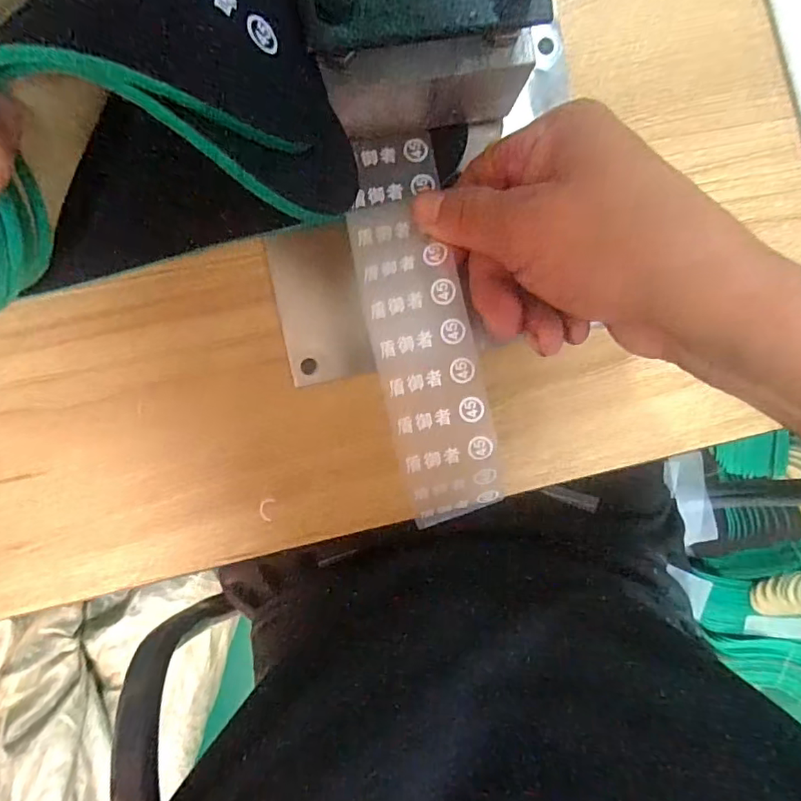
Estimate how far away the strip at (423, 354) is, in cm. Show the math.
Opposite edges: (376, 140), (460, 515)
Actual span ≈ 16.3 cm
Span in the image = √((460 − 376)² + (515 − 140)²) = 384 px
Focal length ≈ 540 px
Distance from the camera = focal length × actual span ÷ span in the image = 540 × 16.3 ÷ 384 = 22.9 cm
